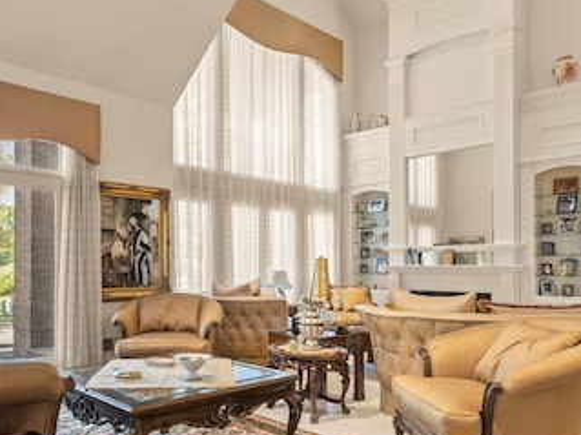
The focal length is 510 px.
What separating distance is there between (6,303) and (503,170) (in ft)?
21.3

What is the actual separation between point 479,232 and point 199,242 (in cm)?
476

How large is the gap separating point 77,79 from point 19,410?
4649 mm

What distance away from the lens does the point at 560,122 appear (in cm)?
725

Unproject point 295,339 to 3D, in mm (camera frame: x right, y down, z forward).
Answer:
(27, 1018, 4131)

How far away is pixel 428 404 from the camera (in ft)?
8.61

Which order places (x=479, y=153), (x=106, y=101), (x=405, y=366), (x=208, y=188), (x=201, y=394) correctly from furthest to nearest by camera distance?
(x=479, y=153) > (x=208, y=188) > (x=106, y=101) > (x=405, y=366) > (x=201, y=394)

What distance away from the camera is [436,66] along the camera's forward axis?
8316 mm

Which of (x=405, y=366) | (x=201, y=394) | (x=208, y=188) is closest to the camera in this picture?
(x=201, y=394)

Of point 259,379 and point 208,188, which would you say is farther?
point 208,188

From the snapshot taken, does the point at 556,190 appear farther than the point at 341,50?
No

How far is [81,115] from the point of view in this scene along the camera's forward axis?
5442 mm

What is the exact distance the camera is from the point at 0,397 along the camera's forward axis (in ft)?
5.26

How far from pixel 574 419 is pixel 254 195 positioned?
5735 millimetres

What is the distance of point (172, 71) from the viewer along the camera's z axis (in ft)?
20.3

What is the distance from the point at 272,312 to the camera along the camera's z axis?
5666 millimetres

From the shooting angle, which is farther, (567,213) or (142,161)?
(567,213)

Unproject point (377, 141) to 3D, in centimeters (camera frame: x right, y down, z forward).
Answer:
(143, -126, 912)

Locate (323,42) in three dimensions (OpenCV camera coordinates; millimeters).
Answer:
(488, -2938, 9143)

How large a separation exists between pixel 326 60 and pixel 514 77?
9.99ft

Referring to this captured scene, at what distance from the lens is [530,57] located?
8019mm

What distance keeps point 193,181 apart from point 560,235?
4975 mm

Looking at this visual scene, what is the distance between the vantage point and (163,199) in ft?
20.7
